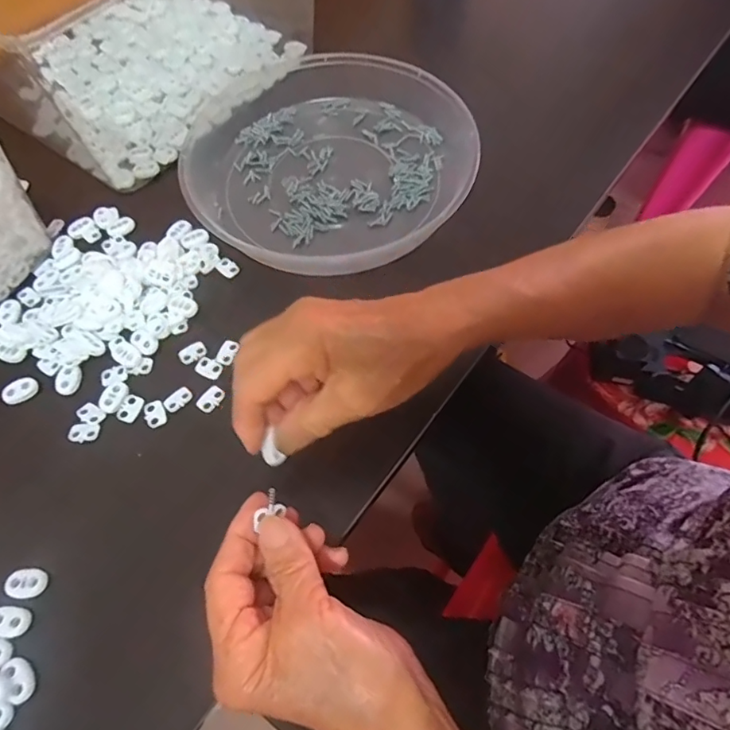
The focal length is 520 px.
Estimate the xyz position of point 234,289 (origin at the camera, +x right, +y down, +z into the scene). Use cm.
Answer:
(-10.1, -5.8, 39.8)

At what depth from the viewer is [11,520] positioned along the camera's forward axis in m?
0.339

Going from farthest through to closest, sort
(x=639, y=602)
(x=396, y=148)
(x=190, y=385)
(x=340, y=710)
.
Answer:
(x=396, y=148) → (x=190, y=385) → (x=639, y=602) → (x=340, y=710)

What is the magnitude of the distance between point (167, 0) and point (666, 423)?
78.6 cm

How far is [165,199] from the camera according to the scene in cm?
44.5

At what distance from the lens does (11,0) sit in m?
0.587

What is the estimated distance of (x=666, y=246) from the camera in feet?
0.990

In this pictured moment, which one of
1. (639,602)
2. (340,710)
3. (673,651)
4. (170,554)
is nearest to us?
(340,710)

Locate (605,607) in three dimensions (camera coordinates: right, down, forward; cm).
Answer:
(14.2, 14.4, 30.5)

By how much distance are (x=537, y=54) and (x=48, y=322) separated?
0.800 m

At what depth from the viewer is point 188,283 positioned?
1.307 feet

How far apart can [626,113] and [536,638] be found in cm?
81.7

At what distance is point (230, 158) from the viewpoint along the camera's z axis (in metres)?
0.463

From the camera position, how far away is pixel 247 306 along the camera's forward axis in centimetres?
39.1

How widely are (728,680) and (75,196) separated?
0.545 metres

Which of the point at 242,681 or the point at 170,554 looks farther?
the point at 170,554

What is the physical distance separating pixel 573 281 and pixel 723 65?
0.836 m

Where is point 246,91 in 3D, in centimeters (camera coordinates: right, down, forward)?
(-11.3, -26.2, 49.5)

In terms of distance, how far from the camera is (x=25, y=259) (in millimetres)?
403

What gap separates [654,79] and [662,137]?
86.7 centimetres

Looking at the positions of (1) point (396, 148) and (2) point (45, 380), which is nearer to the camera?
(2) point (45, 380)

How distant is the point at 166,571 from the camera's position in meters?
0.399
